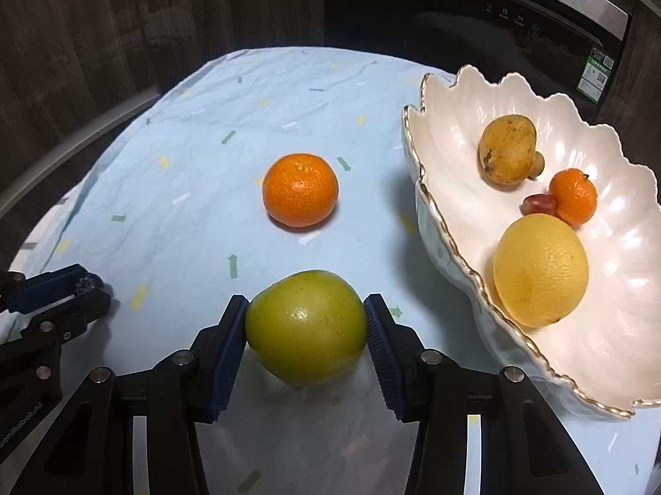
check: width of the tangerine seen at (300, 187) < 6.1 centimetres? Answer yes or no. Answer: Yes.
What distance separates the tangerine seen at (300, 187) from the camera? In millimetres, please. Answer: About 159 millimetres.
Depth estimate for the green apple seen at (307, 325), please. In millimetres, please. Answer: About 95 millimetres.
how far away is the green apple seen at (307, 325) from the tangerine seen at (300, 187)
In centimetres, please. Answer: About 8.4 centimetres.
